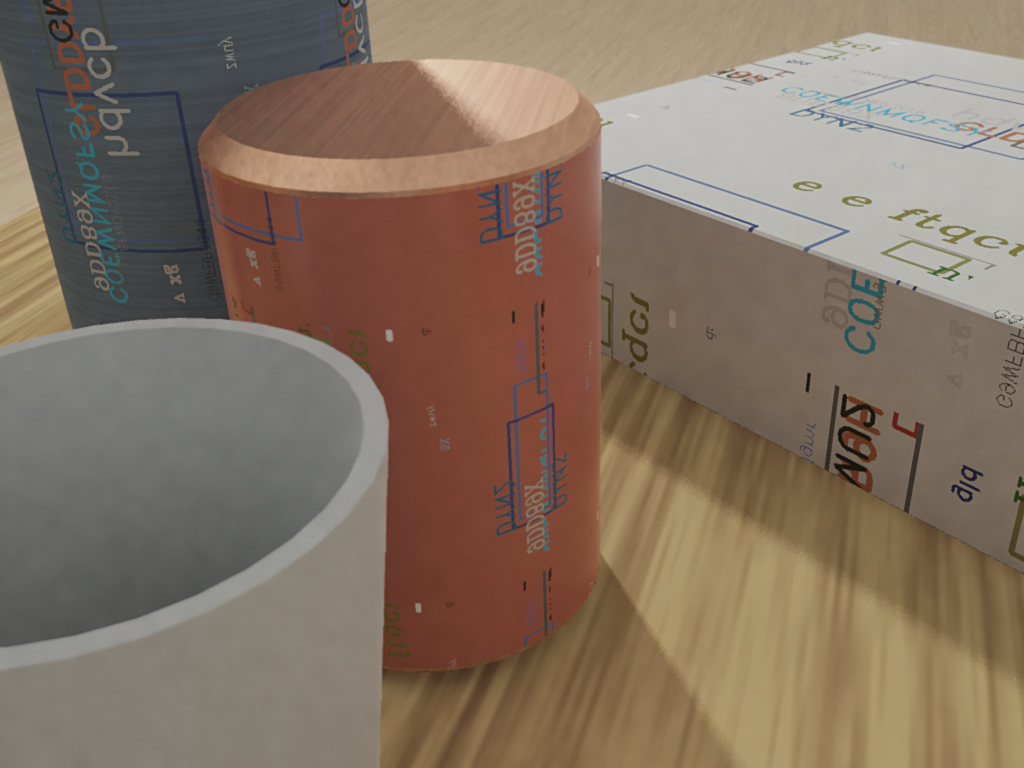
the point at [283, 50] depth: 24 cm
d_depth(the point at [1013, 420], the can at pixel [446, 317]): 5 cm
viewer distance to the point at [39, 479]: 16 cm
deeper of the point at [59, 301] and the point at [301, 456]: The point at [59, 301]
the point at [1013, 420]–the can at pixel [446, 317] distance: 13 cm
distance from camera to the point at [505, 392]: 19 cm
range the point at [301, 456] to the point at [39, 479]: 4 cm
